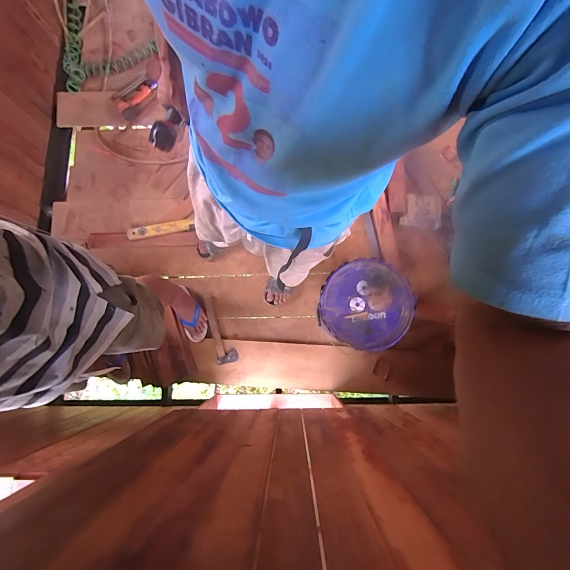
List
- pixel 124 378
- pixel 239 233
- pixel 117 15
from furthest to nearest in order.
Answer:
pixel 117 15 > pixel 124 378 > pixel 239 233

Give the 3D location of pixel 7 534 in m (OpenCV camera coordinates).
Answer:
(-0.310, 0.280, 0.336)

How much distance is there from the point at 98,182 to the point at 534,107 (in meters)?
1.759

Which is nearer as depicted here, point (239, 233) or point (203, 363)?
point (239, 233)

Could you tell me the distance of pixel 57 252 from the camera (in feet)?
1.576

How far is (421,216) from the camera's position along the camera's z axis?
4.426 ft

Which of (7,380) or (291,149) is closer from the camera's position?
(291,149)

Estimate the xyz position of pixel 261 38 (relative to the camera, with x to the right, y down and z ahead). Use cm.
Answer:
(-1.5, -16.2, 19.7)

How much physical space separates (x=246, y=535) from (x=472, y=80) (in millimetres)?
437

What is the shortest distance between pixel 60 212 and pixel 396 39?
5.833 ft

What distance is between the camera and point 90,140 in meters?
1.510

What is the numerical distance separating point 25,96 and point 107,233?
73.6 centimetres

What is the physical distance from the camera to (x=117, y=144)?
151.8 cm

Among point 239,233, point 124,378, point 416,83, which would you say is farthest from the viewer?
point 124,378

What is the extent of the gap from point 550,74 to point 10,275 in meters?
0.545

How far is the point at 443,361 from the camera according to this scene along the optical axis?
4.111ft

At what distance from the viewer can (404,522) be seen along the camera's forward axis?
346mm

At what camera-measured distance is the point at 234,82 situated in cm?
24.8

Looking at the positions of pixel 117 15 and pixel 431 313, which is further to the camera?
pixel 117 15

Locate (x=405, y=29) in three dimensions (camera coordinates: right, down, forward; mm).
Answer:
(63, -134, 157)

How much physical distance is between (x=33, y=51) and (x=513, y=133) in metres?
2.120

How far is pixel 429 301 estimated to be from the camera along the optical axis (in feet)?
4.378

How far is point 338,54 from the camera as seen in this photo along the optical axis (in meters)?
0.178
